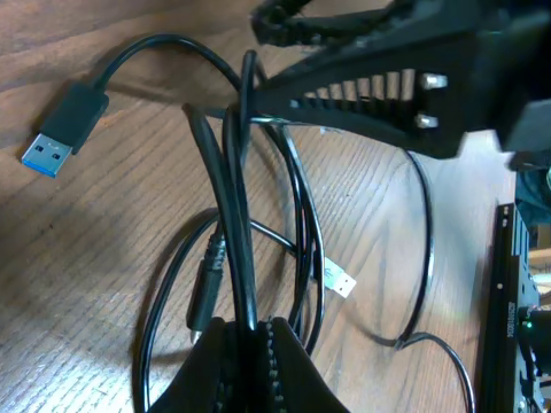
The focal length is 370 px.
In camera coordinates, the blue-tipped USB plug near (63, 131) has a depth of 129 millimetres.
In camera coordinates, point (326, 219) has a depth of 247 millimetres.
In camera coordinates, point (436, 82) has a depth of 117 millimetres.
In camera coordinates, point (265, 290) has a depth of 196 millimetres.
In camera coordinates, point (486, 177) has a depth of 547 millimetres.
